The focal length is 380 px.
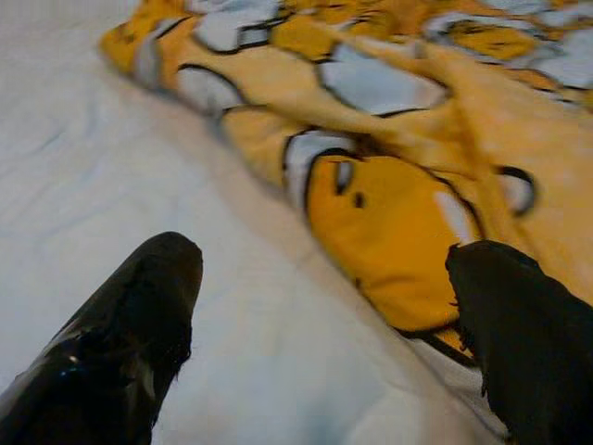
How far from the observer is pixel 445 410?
19.1cm

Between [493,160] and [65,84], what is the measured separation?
0.442 meters

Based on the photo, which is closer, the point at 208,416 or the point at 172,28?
the point at 208,416

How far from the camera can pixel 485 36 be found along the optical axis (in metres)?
0.501

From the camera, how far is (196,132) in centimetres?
35.1

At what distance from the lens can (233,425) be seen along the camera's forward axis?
0.628 ft

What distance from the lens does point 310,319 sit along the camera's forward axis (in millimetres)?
221

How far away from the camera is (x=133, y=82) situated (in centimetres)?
42.8

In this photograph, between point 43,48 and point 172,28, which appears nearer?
point 172,28

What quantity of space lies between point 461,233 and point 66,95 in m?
0.419

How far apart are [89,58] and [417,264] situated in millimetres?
478

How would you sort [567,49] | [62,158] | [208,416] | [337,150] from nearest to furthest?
[208,416] → [337,150] → [62,158] → [567,49]

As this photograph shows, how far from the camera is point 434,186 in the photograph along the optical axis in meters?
0.243

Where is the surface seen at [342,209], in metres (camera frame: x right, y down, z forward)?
(0.028, -0.005, 0.225)

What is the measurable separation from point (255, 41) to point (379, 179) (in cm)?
15.7

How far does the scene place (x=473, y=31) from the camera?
516 millimetres

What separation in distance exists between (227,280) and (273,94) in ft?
0.439

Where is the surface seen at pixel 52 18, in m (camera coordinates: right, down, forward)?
(-0.373, -0.308, 0.582)

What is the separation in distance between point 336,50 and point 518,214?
201 mm

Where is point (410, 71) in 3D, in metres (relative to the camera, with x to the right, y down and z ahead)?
(0.102, -0.130, 0.335)

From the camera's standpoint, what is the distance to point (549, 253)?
0.183 m

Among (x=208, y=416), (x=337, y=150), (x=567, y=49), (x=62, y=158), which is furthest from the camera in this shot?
(x=567, y=49)
